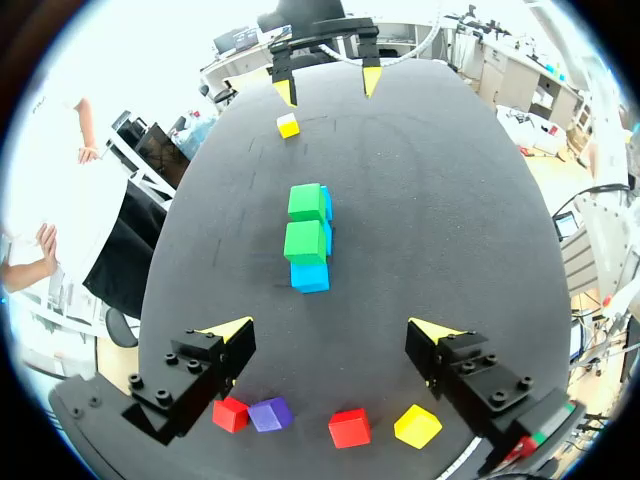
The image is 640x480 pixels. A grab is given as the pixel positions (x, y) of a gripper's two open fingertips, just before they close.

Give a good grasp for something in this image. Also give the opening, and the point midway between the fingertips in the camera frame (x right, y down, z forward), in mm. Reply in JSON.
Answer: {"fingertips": [[276, 134], [303, 124]], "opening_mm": 52, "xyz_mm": [-71, -207, 333]}

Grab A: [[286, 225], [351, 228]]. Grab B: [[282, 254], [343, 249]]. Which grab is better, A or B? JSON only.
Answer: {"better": "B", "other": "blocked"}

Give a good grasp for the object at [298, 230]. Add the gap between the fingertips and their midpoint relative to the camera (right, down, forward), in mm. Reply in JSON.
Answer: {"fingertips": [[282, 263], [338, 259]], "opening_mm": 56, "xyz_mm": [-19, 16, 199]}

